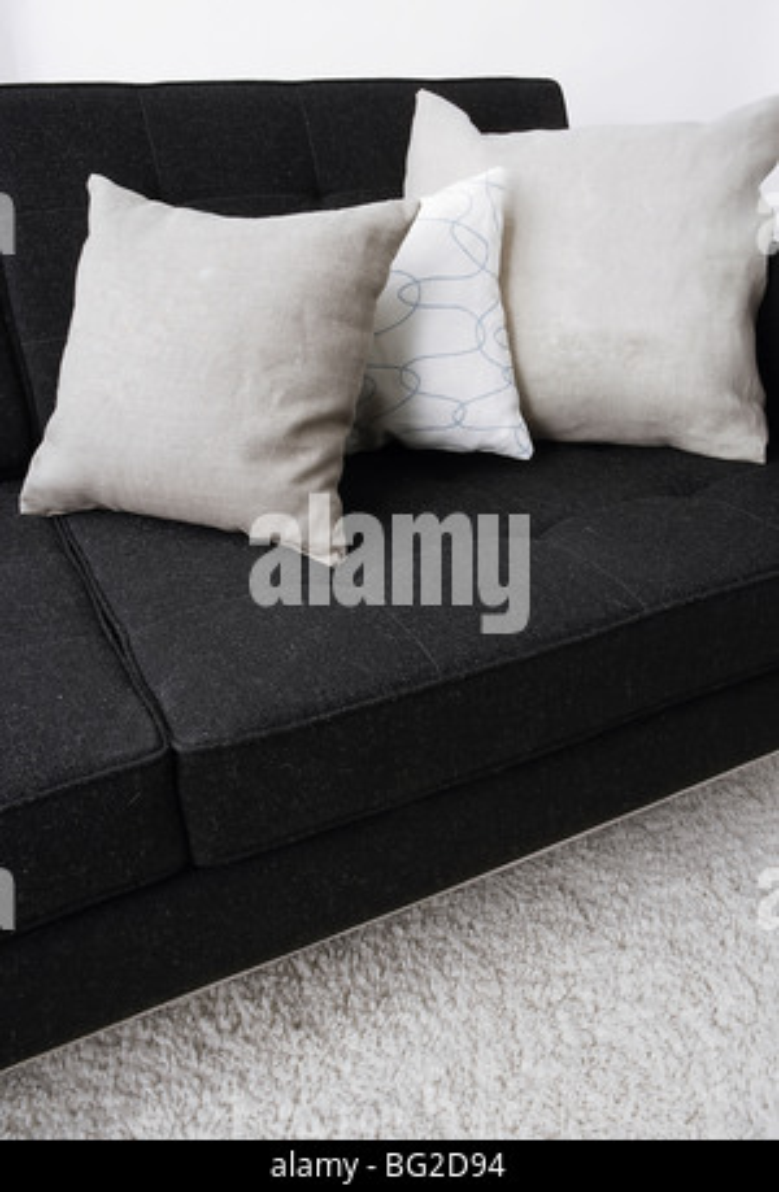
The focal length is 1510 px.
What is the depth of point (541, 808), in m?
1.911
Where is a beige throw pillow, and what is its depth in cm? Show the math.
Pixel: (214, 364)
Edges: (74, 510), (380, 203)
Apparent size = √((380 - 74)² + (510 - 203)²) = 433 px
Actual size ≈ 55.2 cm
Depth = focal length × actual size / apparent size = 1510 × 55.2 / 433 = 192.5 cm
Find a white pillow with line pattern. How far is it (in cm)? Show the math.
Pixel: (445, 333)
Edges: (434, 447), (466, 180)
Apparent size = √((466 - 434)² + (447 - 180)²) = 269 px
Actual size ≈ 37.8 cm
Depth = focal length × actual size / apparent size = 1510 × 37.8 / 269 = 212.2 cm
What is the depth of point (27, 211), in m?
2.132
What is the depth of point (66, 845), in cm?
161.2
